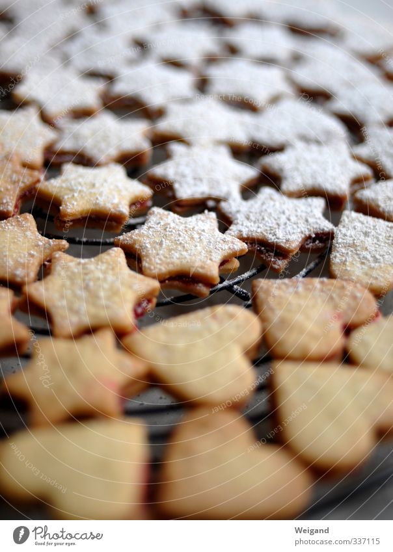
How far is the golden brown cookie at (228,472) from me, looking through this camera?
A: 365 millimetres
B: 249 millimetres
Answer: B
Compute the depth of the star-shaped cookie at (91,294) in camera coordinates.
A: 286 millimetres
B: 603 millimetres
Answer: A
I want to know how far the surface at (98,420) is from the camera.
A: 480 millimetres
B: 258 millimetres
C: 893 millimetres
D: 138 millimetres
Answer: B
